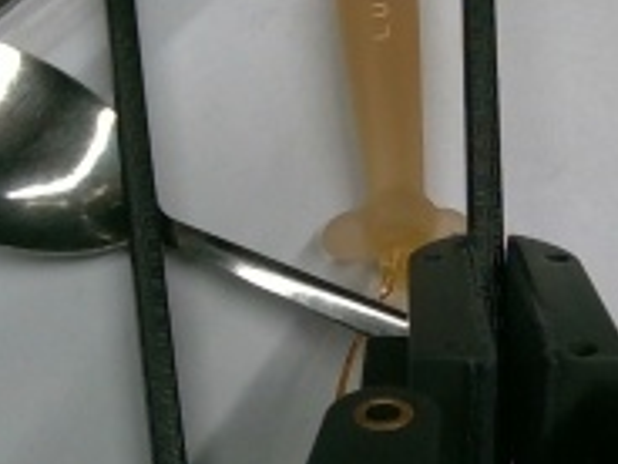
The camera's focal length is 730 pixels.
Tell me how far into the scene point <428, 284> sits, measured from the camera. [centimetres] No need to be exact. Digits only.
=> 9
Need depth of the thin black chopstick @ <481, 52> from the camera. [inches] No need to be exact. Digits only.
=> 4
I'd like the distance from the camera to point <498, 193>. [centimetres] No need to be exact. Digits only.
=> 10
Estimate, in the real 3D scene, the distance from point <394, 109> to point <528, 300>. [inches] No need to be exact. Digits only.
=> 3
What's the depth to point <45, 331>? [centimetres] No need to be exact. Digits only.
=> 14
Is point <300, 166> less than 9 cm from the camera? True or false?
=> False
